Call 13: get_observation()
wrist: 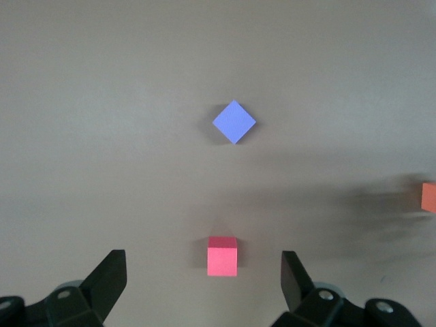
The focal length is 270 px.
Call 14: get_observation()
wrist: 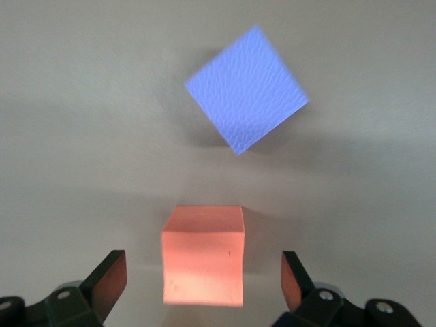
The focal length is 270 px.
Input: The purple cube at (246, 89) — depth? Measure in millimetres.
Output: 175
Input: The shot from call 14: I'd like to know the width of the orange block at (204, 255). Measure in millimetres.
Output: 63
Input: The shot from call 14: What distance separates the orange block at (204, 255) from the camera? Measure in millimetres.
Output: 205
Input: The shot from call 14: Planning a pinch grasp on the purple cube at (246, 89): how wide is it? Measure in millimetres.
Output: 60
